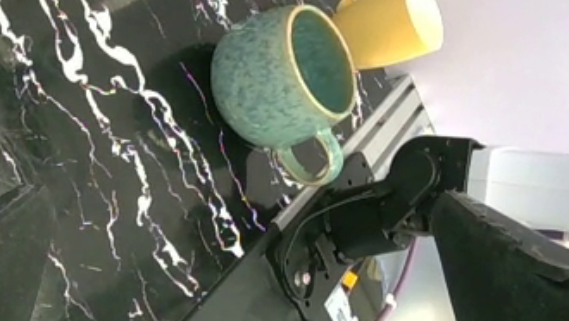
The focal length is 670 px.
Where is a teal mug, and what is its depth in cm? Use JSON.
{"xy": [280, 71], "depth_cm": 48.3}
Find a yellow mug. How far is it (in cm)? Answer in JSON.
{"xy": [392, 25], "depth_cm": 65.3}
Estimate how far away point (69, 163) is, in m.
0.41
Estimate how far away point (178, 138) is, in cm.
49.2
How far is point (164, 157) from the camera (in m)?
0.48
